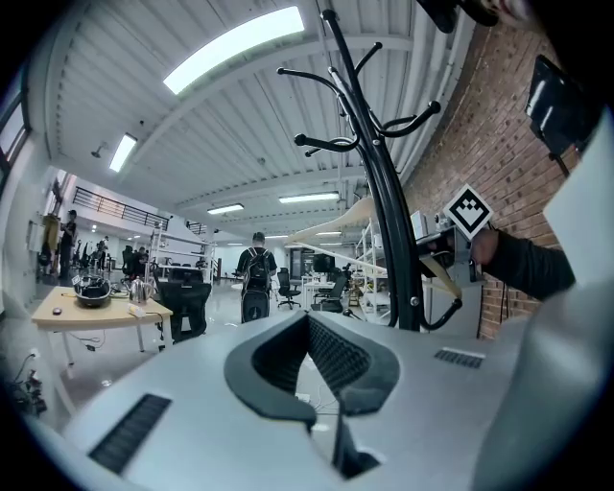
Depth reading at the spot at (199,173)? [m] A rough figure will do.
2.3 metres
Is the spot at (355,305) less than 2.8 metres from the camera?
no
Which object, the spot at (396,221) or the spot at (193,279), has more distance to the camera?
the spot at (193,279)
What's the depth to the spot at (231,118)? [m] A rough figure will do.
1.4 metres
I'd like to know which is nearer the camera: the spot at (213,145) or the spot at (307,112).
the spot at (307,112)
